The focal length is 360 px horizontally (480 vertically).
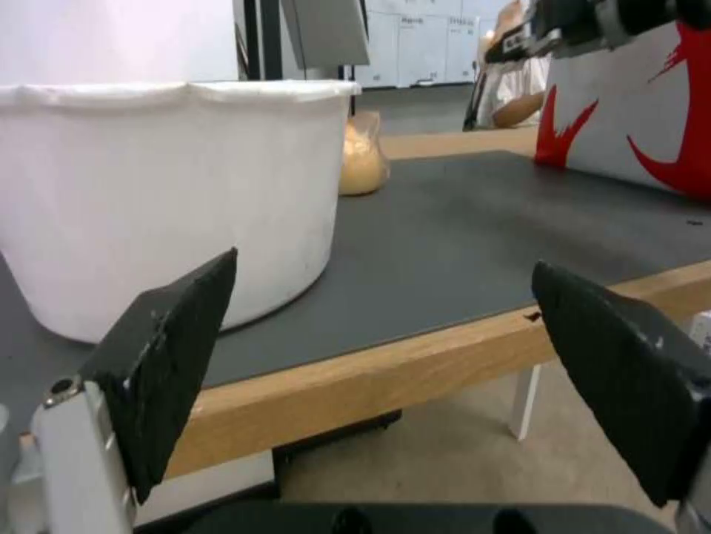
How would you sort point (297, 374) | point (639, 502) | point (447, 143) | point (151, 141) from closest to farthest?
point (151, 141)
point (297, 374)
point (447, 143)
point (639, 502)

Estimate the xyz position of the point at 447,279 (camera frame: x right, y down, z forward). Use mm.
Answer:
(61, 5, 237)

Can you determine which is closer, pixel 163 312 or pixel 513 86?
pixel 163 312

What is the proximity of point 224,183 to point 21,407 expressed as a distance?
0.108 metres

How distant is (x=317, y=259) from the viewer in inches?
8.47

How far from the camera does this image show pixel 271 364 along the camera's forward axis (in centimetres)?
16.8

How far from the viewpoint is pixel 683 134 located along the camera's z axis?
0.356 m

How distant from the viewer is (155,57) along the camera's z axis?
67.0 cm

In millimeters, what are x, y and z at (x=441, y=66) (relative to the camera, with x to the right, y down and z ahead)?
(750, -1303, 3083)

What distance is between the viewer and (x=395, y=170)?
50.4 centimetres

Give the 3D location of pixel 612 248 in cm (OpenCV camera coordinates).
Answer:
(20.1, -1.2, 27.8)

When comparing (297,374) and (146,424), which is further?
(297,374)

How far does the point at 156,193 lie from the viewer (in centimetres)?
14.4

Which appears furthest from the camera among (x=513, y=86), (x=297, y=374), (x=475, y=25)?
(x=475, y=25)

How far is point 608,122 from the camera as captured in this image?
1.378 ft

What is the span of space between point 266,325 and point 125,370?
0.405ft

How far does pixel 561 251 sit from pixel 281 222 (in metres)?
0.217

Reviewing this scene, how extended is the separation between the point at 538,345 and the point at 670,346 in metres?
0.135

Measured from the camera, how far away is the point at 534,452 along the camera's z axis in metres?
1.182

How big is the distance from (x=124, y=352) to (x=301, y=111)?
0.373ft

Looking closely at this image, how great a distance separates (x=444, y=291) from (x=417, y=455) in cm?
106.1

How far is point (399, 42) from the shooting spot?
2.861 metres

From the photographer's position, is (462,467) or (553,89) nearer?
(553,89)
